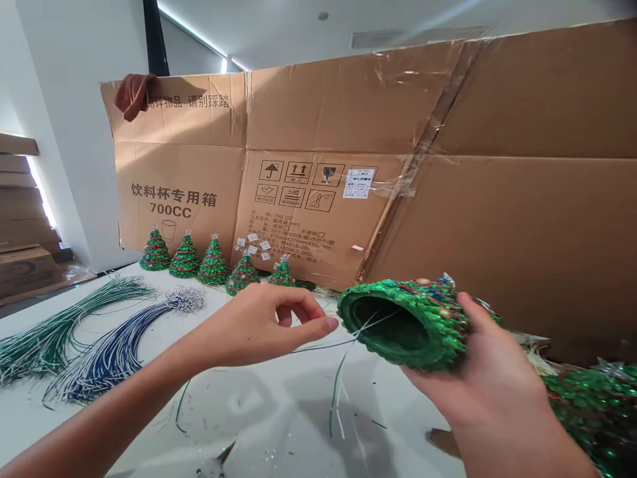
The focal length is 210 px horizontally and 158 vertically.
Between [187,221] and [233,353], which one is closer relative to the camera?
[233,353]

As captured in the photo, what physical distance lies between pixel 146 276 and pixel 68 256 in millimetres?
1989

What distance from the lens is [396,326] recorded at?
0.27 meters

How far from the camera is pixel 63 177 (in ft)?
2.92

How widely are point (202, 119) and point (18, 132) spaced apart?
1670 millimetres

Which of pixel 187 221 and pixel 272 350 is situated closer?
pixel 272 350

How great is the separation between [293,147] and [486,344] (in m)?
0.53

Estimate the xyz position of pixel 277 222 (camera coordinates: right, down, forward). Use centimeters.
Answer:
(-11.4, -6.1, 57.2)

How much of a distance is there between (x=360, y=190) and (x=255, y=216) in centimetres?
27.7

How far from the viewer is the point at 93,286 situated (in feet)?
1.39

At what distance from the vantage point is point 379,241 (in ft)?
1.86

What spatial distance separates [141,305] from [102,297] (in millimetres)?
93

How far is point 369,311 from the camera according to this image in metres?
0.28

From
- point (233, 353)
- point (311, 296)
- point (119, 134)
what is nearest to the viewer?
point (233, 353)

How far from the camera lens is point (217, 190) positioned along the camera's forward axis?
1.854 ft

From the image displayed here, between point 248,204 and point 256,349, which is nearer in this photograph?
point 256,349

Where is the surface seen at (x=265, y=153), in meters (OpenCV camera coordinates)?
(-0.134, -0.288, 0.519)

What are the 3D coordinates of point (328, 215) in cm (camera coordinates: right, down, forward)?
(1.8, -7.6, 54.7)

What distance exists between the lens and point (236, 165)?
53.9cm

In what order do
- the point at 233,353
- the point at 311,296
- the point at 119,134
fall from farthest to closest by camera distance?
the point at 119,134, the point at 311,296, the point at 233,353

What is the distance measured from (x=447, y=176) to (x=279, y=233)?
0.38 metres

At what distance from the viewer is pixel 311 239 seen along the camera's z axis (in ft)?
1.87

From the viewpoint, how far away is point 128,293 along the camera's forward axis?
418 mm
